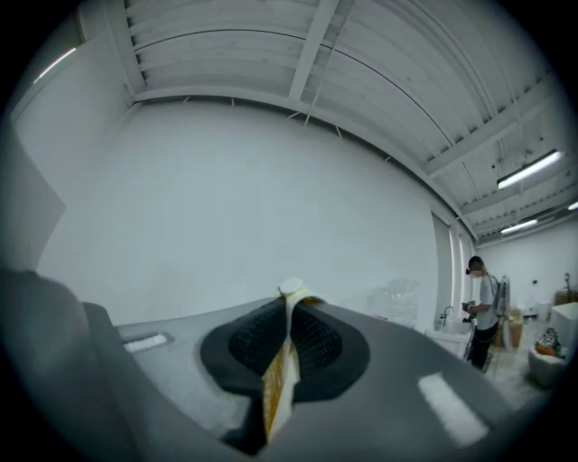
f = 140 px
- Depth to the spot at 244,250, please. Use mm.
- It's 697 millimeters away.
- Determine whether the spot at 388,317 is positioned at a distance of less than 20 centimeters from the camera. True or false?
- False.
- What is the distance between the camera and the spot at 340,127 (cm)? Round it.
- The camera is 109 centimeters from the spot at 340,127.
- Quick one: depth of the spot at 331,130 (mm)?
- Approximately 1191 millimeters.
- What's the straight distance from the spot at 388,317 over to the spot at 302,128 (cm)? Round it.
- Around 155 centimeters, point to point.
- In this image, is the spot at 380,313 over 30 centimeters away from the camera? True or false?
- True.
